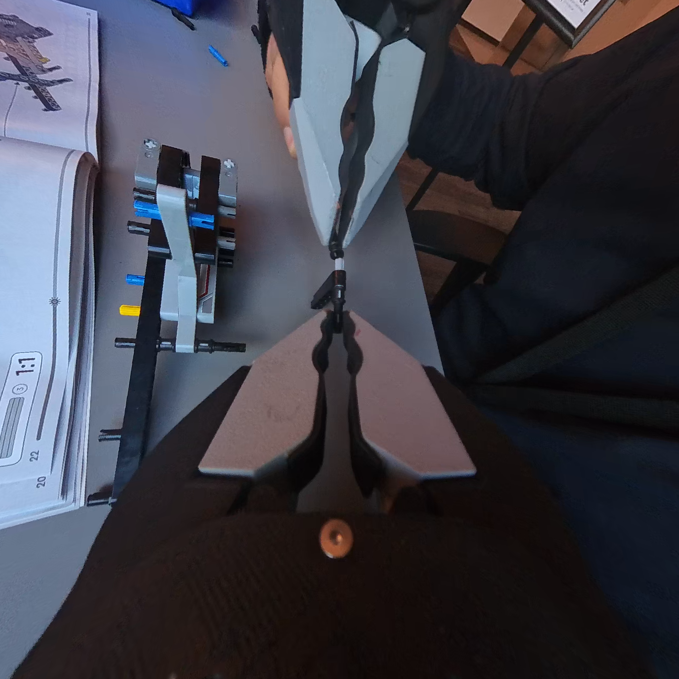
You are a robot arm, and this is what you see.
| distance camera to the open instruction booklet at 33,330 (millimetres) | 127 |
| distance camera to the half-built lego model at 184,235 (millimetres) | 105 |
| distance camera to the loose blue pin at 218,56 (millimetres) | 283 |
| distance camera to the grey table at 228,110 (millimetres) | 257 |
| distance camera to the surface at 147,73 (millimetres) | 241 |
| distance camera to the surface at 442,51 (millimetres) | 147 |
